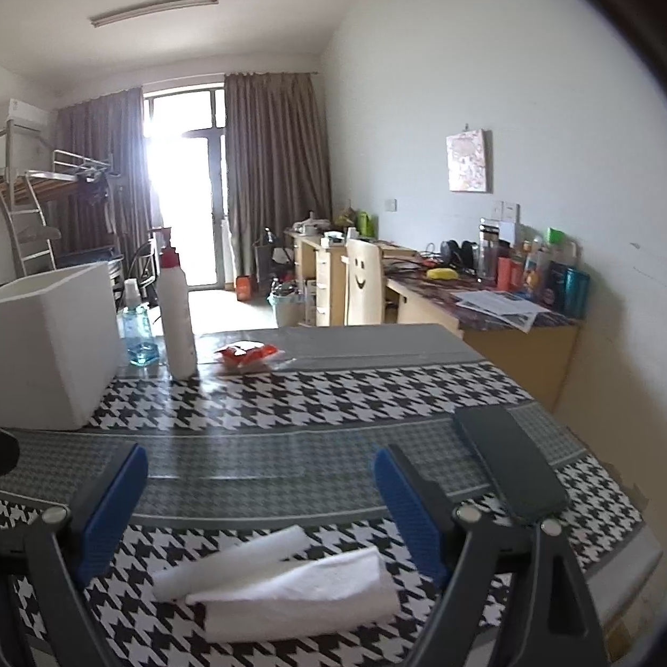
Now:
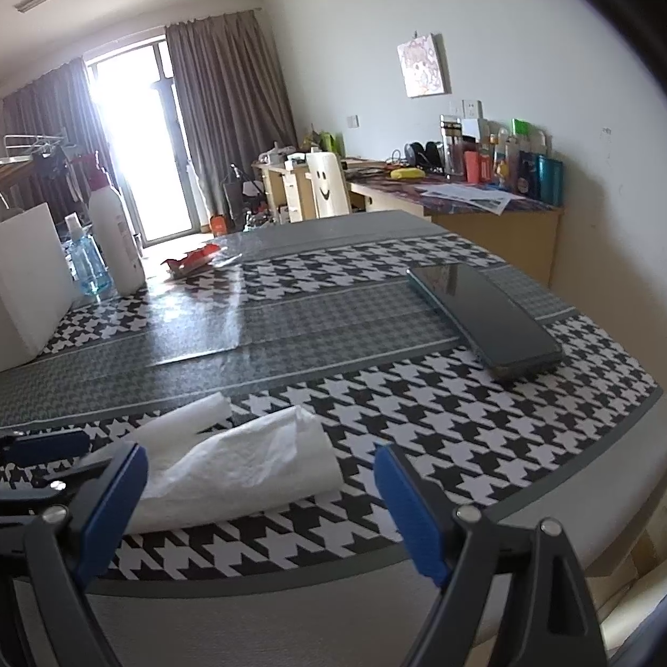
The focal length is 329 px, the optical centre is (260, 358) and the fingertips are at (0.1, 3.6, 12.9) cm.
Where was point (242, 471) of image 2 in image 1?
[329, 588]
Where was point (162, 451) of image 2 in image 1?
[252, 572]
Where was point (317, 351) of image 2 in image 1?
[376, 490]
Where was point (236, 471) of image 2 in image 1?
[324, 588]
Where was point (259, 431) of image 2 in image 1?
[344, 561]
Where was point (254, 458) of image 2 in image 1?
[339, 581]
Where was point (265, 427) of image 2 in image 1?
[349, 559]
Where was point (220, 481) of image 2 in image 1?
[309, 596]
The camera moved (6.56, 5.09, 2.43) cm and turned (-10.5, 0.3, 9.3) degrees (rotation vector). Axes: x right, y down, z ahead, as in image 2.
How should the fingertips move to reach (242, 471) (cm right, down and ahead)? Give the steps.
Same point in image 1: (329, 588)
Lens distortion: too large to triangulate
Depth by eye ≈ 13.9 cm
Right of the camera ≈ -0.8 cm
Down from the camera ≈ 5.0 cm
Offset = (right, down, depth) − fingertips = (-0.8, 5.0, 13.9) − (0.1, 3.6, 12.9) = (-0.9, 1.4, 1.0) cm
Between the fingers? maybe
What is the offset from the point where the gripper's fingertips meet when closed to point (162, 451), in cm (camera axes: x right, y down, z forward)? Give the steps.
Same point in image 1: (252, 572)
Lens distortion: too large to triangulate
Depth by eye ≈ 17.3 cm
Right of the camera ≈ -5.5 cm
Down from the camera ≈ 5.2 cm
Offset = (right, down, depth) − fingertips = (-5.5, 5.2, 17.3) − (0.1, 3.6, 12.9) = (-5.6, 1.6, 4.4) cm
Between the fingers? no
